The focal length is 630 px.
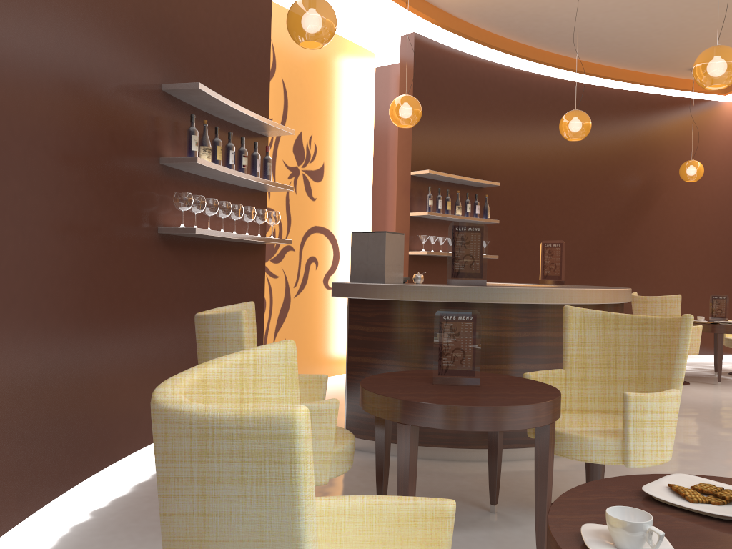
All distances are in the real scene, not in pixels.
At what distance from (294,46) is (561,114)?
3.84 m

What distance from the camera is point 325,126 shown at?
6.89 meters

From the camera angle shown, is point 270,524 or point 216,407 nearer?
point 270,524

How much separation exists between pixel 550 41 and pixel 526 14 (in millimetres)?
885

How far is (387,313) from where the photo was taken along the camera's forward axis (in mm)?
4037

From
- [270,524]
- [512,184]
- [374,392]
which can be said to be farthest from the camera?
[512,184]

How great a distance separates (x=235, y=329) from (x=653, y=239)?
8.08 m

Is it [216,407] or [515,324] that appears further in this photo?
[515,324]

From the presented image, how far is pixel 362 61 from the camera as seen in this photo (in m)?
7.41

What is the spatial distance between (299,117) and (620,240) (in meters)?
4.91

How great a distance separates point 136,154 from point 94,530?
197 centimetres

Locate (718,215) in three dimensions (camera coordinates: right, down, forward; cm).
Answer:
(514, -86, 925)

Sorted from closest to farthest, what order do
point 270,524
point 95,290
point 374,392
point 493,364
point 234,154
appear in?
1. point 270,524
2. point 374,392
3. point 95,290
4. point 493,364
5. point 234,154

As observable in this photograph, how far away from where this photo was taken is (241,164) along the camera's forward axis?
455 cm

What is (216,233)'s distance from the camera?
13.2 ft

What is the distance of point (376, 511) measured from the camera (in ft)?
4.50

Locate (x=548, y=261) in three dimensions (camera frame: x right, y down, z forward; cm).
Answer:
(173, -12, 599)

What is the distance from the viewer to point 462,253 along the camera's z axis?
4.14 meters

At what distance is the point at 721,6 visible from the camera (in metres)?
6.53

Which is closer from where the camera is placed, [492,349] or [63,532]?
[63,532]

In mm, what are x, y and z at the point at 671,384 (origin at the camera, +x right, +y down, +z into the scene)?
(1397, 502, 2898)

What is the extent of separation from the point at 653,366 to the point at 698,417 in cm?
280

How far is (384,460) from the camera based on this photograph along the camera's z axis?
3.03m
